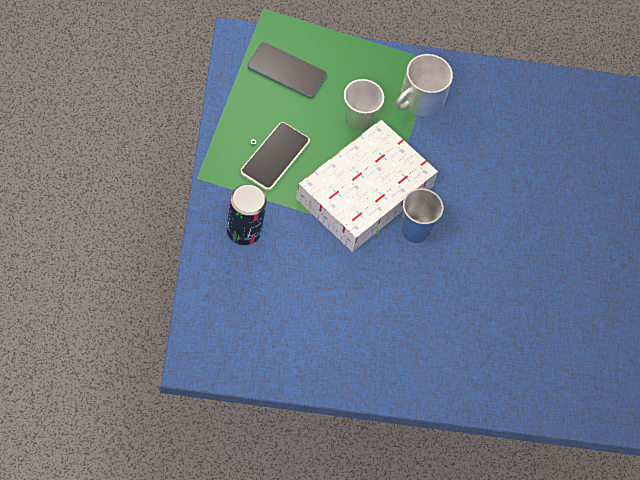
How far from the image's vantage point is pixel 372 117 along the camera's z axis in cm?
354.9

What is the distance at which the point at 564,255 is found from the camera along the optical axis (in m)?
3.506

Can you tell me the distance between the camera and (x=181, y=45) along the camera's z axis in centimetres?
438.0

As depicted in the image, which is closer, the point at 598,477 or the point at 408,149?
the point at 408,149

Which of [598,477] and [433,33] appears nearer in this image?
[598,477]

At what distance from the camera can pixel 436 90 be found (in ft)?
11.989

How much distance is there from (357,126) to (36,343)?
2.961 ft

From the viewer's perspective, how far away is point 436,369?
335.7 centimetres

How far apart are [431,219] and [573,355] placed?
369 millimetres

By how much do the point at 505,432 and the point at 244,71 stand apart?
89.4cm

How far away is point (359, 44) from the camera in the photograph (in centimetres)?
369.3

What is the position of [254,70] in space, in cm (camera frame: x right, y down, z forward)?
(-12.9, -33.5, 362.6)

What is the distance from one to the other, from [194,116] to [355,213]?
3.137ft

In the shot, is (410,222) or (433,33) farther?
(433,33)

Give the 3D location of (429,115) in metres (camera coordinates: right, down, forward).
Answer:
(0.217, -0.246, 3.627)

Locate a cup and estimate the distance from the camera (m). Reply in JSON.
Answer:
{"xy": [362, 103], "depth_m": 3.604}

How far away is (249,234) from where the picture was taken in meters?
3.400

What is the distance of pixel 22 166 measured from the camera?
13.679ft
